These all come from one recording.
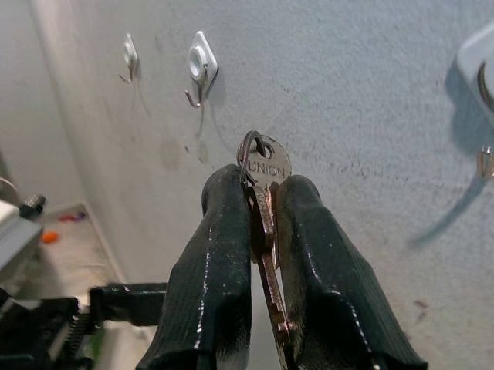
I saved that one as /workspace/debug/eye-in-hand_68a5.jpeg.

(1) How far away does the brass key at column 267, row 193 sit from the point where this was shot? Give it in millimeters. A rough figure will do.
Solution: It's about 96 mm away.
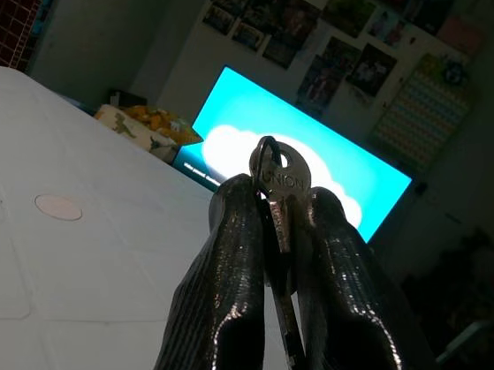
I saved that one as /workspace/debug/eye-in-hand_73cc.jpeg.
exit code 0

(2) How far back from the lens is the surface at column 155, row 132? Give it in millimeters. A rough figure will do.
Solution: 1144 mm, roughly.
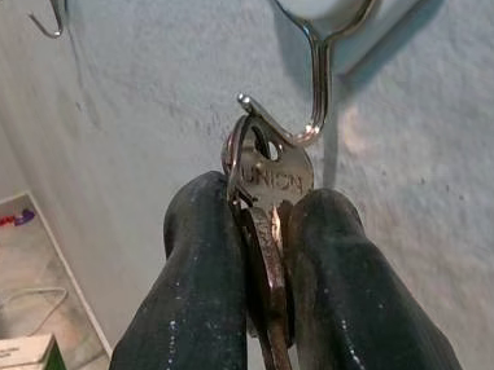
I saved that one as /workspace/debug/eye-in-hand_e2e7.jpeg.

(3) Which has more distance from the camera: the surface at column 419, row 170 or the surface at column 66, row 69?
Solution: The surface at column 66, row 69, it's more distant.
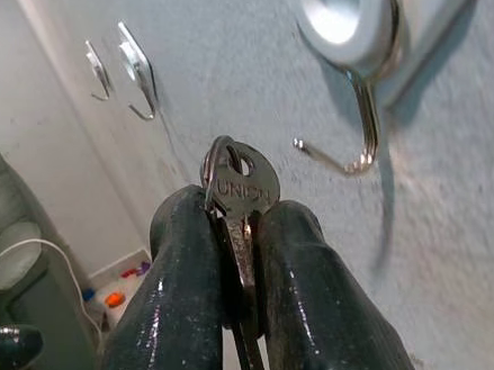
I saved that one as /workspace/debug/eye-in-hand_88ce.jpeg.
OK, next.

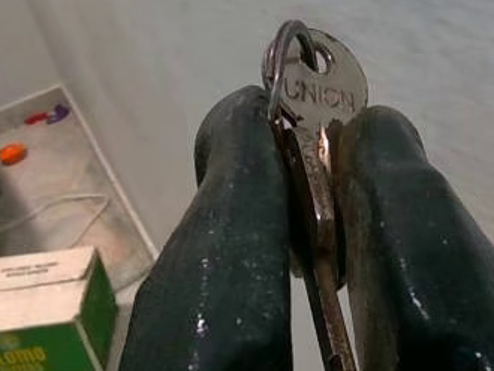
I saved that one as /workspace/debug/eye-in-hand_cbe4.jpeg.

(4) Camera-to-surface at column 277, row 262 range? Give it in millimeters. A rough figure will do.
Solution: 65 mm.
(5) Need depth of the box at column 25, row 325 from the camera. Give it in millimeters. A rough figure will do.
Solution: The depth is 1000 mm.
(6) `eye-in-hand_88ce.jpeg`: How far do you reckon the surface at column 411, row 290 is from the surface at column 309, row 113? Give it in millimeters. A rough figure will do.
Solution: My estimate is 66 mm.
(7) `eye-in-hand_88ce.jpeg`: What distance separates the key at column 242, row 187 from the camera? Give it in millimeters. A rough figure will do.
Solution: Maybe 105 mm.
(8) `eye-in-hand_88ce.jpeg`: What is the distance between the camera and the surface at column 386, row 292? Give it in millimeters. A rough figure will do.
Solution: Roughly 159 mm.
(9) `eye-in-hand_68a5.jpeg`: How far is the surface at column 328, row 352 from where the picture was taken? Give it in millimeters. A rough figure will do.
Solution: 61 mm, roughly.
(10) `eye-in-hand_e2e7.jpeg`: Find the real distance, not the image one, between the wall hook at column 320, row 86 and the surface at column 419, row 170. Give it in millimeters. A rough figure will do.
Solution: About 27 mm, straight-line.
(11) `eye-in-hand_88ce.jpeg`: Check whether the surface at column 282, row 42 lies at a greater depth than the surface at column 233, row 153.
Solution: yep
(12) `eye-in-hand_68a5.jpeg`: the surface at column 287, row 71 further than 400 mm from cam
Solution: nope
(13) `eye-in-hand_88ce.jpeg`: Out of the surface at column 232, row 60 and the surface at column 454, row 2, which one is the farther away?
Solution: The surface at column 232, row 60, I'd say.
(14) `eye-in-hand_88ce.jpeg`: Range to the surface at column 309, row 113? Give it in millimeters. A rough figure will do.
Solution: Roughly 149 mm.
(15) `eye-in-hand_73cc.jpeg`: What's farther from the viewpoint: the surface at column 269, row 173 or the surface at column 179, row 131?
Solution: That's the surface at column 179, row 131.
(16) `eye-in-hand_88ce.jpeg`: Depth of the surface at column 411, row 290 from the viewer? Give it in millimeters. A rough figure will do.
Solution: 145 mm.
